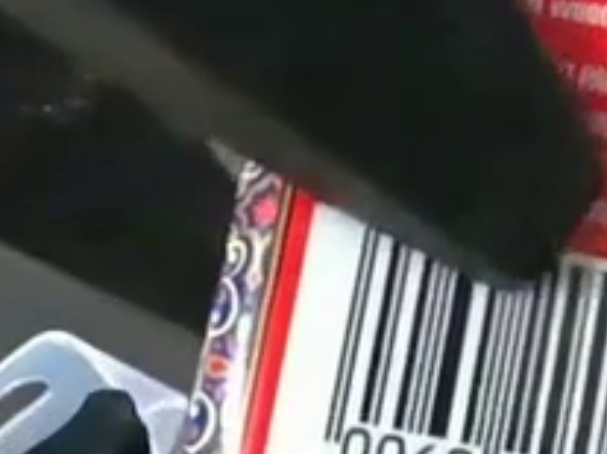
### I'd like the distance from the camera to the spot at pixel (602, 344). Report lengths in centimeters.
7

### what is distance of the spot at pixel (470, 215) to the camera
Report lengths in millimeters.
66

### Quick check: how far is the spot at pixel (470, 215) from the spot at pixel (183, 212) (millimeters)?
57

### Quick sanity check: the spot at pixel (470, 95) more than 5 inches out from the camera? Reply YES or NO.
NO

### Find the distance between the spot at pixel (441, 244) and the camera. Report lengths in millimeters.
68

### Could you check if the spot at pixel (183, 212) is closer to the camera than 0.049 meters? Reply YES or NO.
NO

